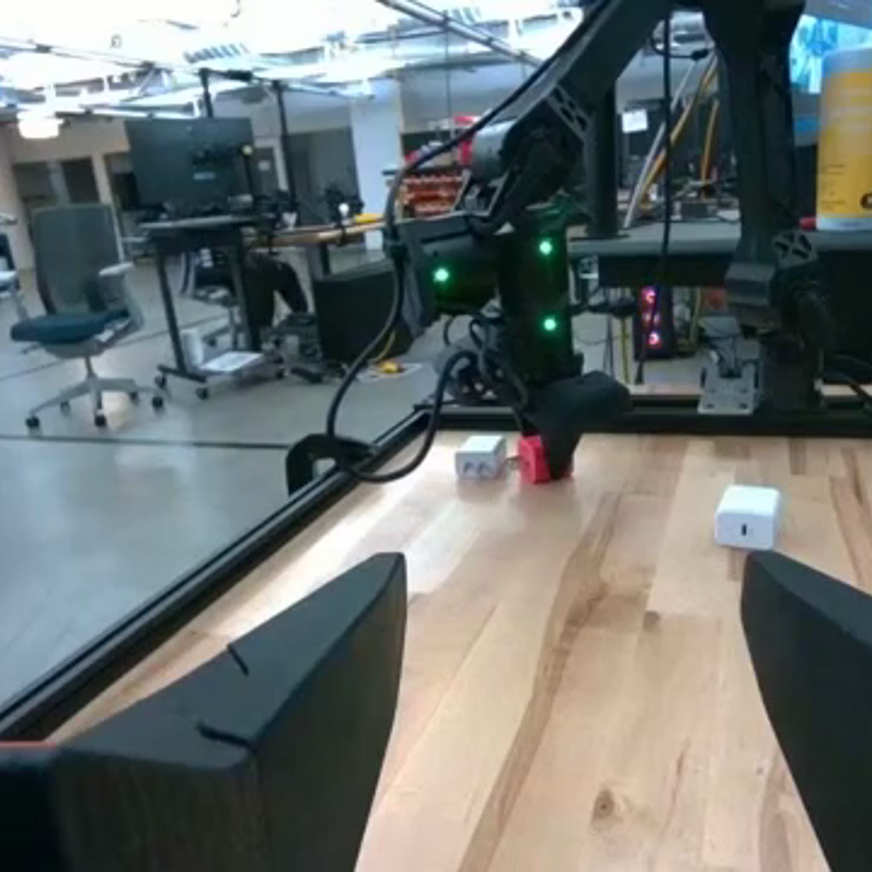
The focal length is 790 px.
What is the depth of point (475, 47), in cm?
459.9
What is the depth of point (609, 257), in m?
1.11
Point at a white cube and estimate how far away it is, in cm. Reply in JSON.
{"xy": [752, 505], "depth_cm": 52.2}
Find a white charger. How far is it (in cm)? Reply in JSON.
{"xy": [483, 451], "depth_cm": 67.9}
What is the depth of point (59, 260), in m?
3.48
